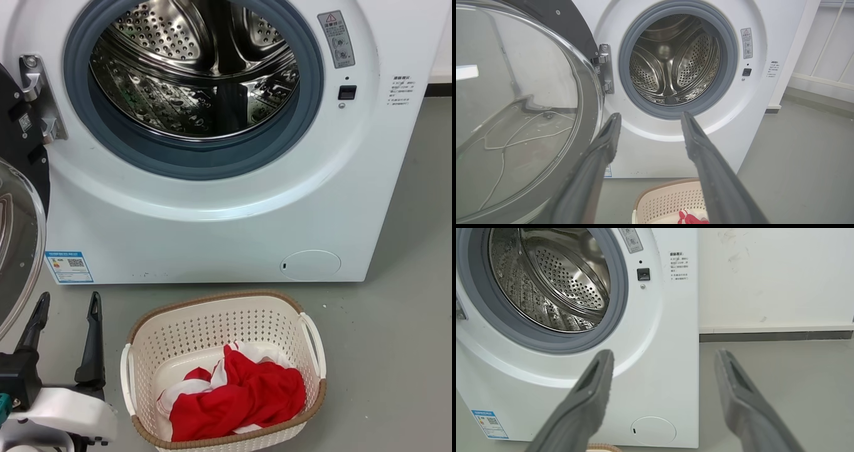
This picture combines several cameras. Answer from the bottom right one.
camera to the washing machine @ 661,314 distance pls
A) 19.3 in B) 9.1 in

A) 19.3 in

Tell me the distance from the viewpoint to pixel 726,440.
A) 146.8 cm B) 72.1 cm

B) 72.1 cm

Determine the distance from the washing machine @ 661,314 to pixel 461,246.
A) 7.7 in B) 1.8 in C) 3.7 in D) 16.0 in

D) 16.0 in

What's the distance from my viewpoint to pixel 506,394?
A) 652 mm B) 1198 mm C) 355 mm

A) 652 mm

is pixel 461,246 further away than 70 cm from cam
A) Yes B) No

B) No

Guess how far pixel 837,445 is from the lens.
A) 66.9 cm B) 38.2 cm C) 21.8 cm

A) 66.9 cm

